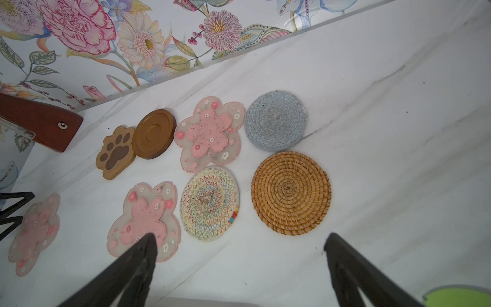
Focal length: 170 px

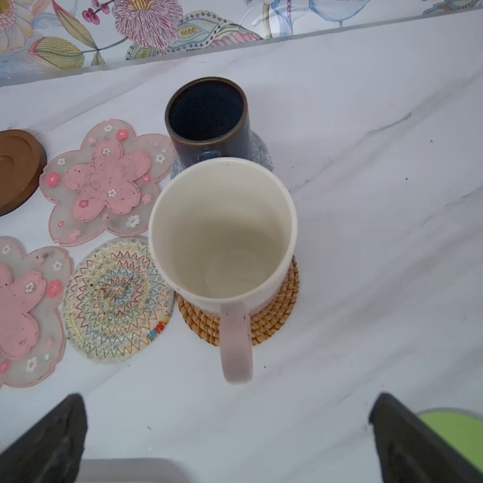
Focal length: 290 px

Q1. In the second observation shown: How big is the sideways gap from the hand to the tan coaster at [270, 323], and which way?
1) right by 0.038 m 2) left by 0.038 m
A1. 1

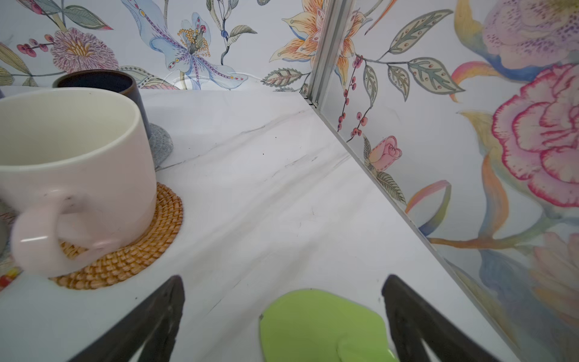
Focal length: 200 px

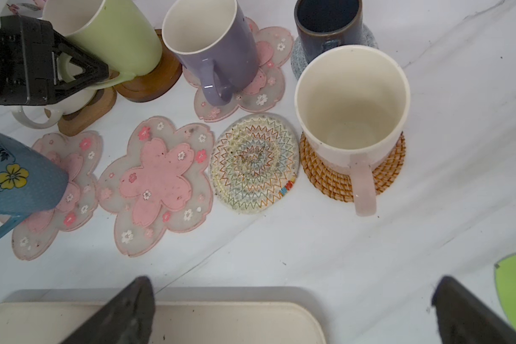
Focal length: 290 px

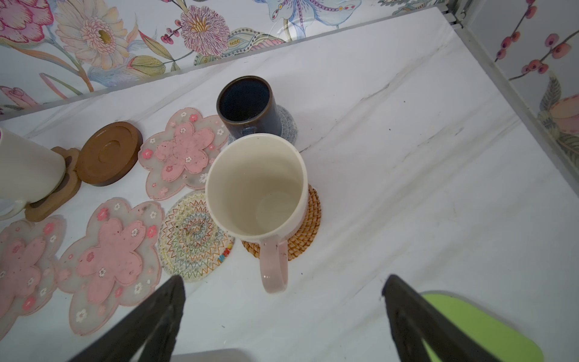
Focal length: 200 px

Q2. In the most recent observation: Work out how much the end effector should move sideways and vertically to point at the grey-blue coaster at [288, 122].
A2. Right by 0.013 m / up by 0.013 m

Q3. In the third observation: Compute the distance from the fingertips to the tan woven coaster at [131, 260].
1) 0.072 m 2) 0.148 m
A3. 2

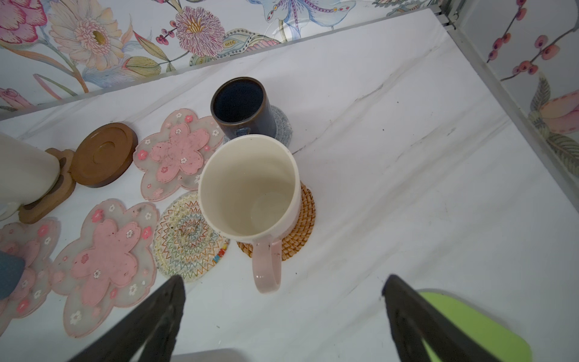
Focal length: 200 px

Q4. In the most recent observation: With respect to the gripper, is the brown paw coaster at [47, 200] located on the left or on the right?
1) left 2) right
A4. 1

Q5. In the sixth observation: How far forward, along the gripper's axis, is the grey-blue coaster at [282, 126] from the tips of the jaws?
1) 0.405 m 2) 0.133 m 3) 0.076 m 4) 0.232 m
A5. 4

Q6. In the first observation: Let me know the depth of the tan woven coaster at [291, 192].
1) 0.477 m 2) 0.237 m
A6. 2

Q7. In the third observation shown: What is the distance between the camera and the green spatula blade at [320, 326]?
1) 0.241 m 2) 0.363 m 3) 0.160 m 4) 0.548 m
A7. 3

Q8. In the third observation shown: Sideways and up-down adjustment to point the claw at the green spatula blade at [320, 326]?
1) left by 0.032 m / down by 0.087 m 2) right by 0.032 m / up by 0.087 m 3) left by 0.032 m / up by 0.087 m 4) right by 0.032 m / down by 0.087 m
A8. 4

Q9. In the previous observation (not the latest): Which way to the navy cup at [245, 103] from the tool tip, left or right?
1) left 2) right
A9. 1

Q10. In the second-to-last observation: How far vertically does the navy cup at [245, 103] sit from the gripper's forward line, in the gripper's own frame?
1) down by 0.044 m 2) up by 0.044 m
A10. 2

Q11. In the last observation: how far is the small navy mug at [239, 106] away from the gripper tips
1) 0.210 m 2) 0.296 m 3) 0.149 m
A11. 1

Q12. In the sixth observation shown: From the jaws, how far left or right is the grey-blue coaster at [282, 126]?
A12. Right by 0.003 m

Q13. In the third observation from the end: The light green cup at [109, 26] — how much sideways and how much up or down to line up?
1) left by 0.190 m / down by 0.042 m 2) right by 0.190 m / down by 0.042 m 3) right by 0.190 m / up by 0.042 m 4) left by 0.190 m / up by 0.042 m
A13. 4

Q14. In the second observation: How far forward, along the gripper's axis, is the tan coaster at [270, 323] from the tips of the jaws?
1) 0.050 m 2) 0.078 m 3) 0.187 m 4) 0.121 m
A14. 4

